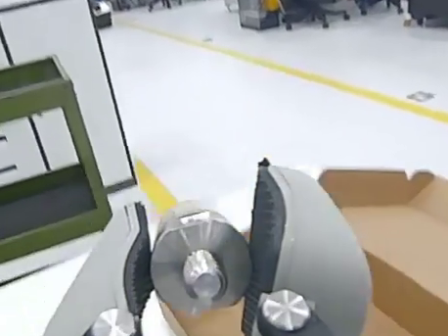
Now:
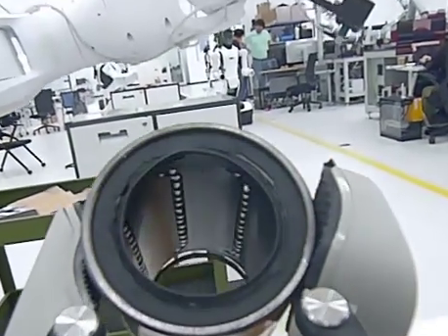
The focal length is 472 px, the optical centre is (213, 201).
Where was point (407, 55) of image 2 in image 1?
out of view
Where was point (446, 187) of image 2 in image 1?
[306, 72]
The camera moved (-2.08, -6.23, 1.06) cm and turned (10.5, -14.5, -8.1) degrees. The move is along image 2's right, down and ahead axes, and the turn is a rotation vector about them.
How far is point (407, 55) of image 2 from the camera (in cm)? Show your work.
In image 1: out of view, so can't triangulate
Depth by eye ≈ 453.7 cm
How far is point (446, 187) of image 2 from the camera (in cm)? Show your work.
In image 1: (306, 72)
Lens distortion: too large to triangulate
Depth by eye ≈ 294.7 cm
